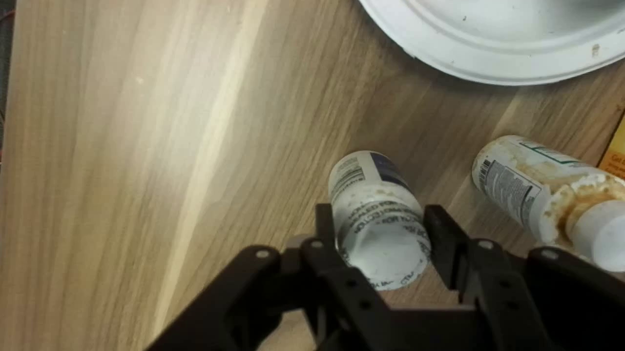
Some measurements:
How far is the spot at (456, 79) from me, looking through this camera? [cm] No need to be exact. Looks like 21 centimeters.
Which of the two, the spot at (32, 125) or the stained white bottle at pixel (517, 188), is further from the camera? The spot at (32, 125), I'd say.
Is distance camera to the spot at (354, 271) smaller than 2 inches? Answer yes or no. no
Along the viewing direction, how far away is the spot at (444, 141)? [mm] About 221 millimeters.
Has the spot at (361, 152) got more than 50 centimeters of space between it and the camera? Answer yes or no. no
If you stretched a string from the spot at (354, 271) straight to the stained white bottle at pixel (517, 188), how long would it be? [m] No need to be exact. About 0.12 meters apart.
